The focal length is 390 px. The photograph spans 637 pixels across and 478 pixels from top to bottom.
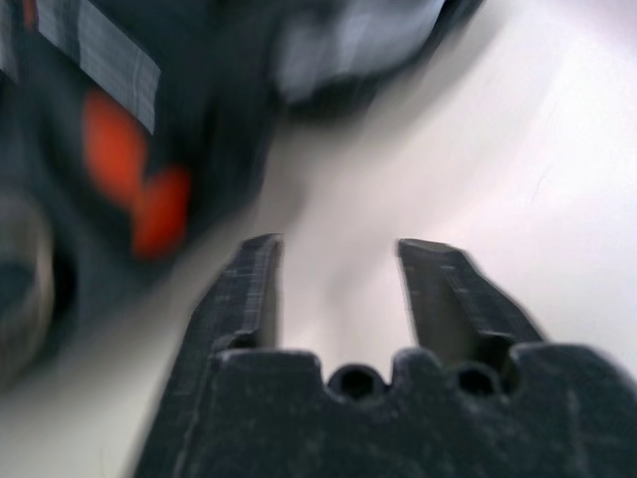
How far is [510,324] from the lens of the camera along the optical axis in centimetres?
6.6

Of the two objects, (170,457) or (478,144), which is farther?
(478,144)

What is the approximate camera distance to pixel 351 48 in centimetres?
14.8

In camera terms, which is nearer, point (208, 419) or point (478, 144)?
point (208, 419)

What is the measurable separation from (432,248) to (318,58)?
9.1cm

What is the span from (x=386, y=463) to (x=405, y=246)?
7.3cm

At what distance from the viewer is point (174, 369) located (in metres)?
0.063

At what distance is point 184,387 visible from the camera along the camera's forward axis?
0.203 ft

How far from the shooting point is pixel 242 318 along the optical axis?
6.6cm

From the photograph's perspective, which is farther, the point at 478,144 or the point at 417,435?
the point at 478,144

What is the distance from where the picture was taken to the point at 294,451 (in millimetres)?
49

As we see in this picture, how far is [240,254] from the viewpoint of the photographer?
0.282 feet

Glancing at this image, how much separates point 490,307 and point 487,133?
107mm

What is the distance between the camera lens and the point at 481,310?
6.9cm

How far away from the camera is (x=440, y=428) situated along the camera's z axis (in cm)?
5.2

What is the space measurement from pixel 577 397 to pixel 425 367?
2.1 cm

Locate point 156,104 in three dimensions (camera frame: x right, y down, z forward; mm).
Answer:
(-52, -44, 129)

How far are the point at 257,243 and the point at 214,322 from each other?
3.4 cm

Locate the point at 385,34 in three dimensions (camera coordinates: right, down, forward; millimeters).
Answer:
(27, -77, 149)

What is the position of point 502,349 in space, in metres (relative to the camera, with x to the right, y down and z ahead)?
(0.031, 0.019, 0.065)

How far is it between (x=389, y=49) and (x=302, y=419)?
0.145 m
